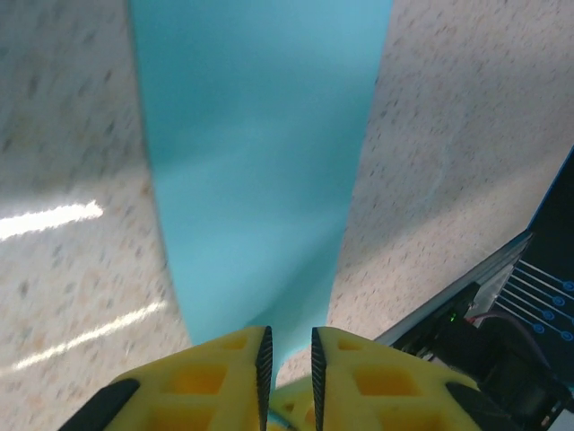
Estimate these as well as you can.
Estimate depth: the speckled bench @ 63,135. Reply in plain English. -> It's roughly 9.5 cm from the lens.
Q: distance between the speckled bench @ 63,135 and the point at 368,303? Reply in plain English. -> Just about 25.4 cm.
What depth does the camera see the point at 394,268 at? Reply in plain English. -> The depth is 29.0 cm.
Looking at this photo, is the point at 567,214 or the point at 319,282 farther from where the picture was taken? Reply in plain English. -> The point at 567,214 is the more distant one.
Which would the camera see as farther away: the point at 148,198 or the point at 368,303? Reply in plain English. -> My answer is the point at 368,303.
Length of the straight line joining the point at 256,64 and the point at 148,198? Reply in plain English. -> The distance is about 6.0 cm.
